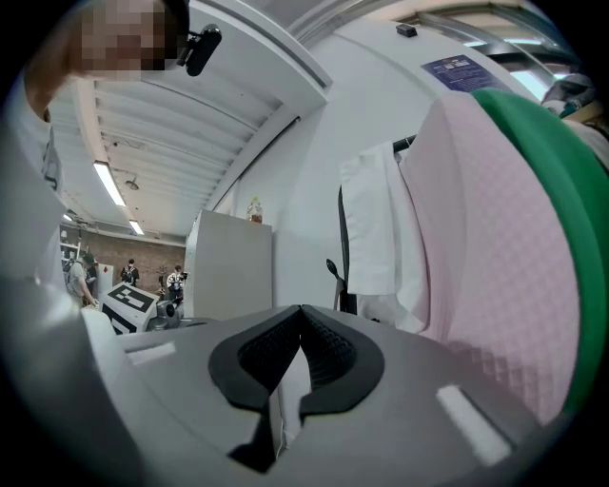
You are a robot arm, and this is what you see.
Please tell me the depth of point 400,291 as seen from the camera.
=> approximately 6.4 in
how much further back is point 256,294 compared to point 214,238
=> approximately 3.6 in
Give me the depth of point 275,316.
=> approximately 3.5 in
Camera distance of point 376,143?
=> approximately 18.6 in
Distance of point 237,257 from the lens?
=> approximately 24.5 in
i need the depth for point 382,220
=> approximately 8.3 in
